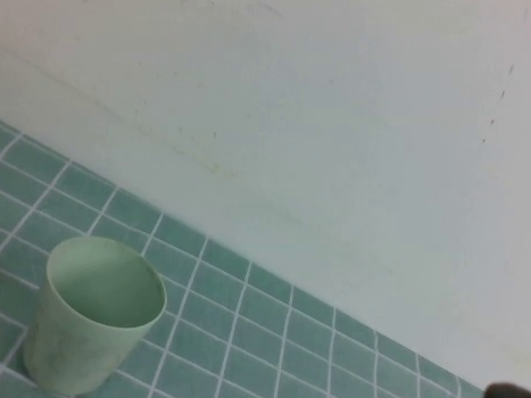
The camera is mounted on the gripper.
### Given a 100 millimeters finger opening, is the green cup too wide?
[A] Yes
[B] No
B

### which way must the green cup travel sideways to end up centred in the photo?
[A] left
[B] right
B

